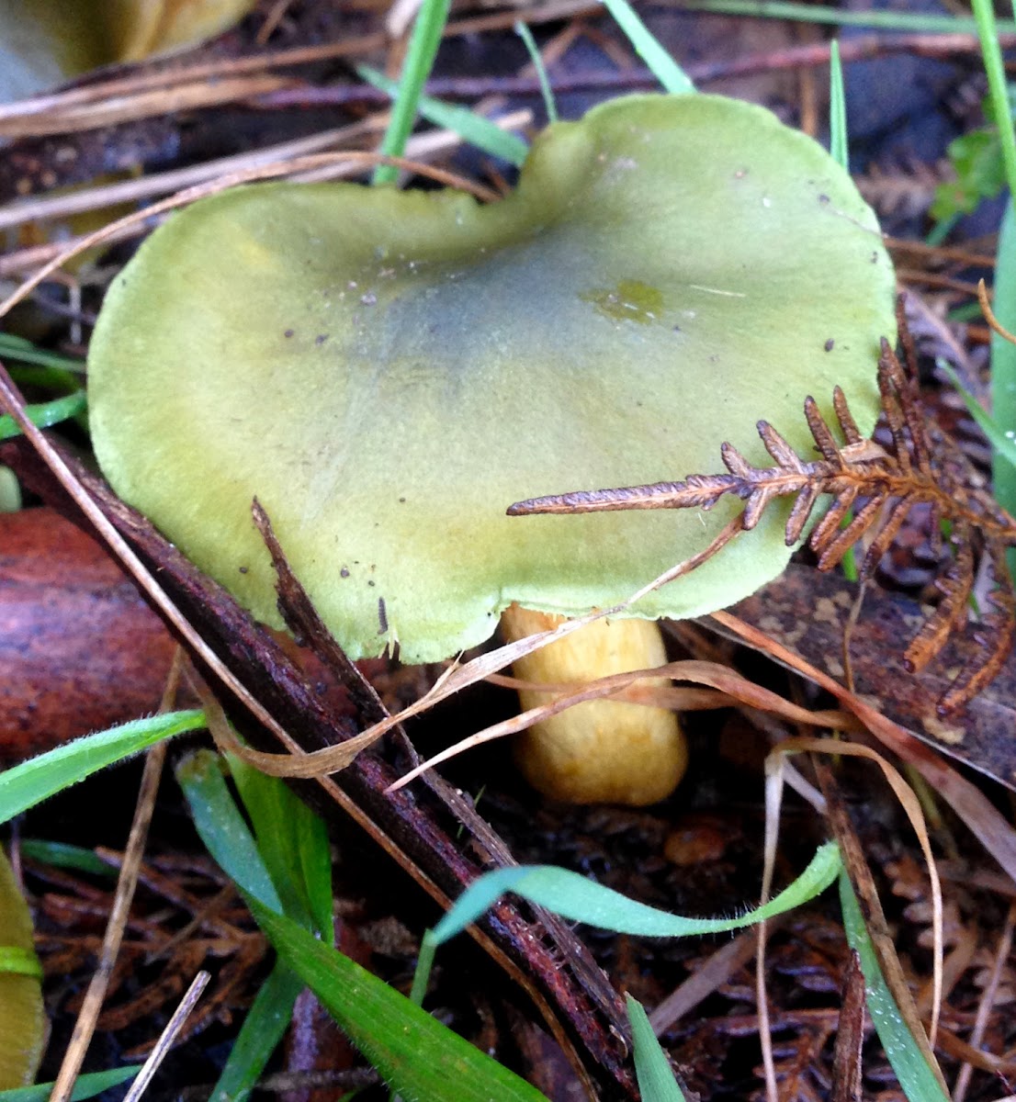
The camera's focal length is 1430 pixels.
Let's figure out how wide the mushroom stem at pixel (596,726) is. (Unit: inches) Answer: 0.6 in
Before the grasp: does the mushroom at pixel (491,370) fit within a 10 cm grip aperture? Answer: Yes
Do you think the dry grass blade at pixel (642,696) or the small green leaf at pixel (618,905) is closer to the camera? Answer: The small green leaf
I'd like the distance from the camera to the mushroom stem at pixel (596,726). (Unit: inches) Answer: 5.3 in
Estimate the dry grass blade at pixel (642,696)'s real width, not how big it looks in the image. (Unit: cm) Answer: 0.3 cm
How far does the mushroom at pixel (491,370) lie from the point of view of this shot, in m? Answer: 0.119 m
